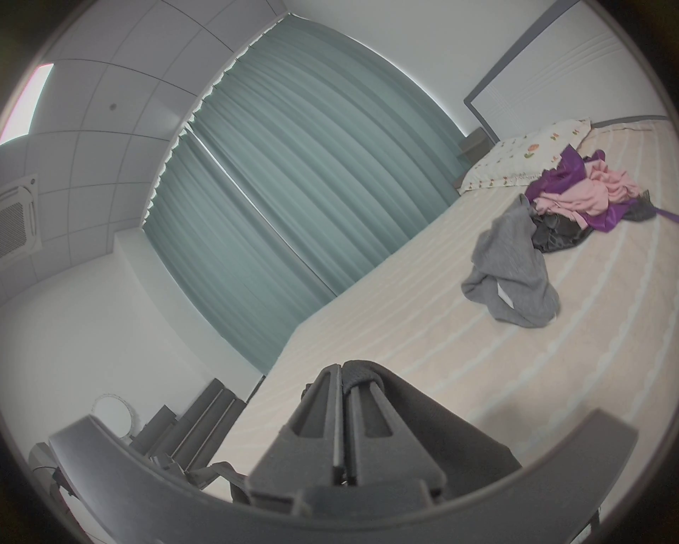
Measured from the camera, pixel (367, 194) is 133.4 cm away.
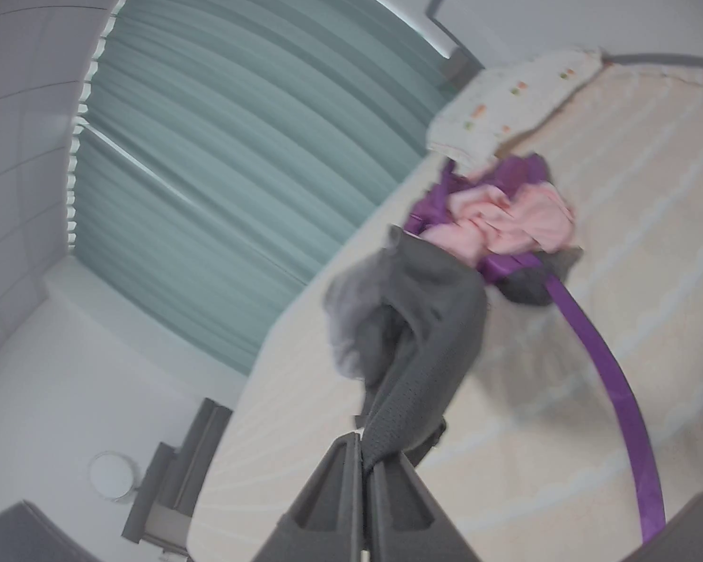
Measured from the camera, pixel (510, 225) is 27.7 cm away.
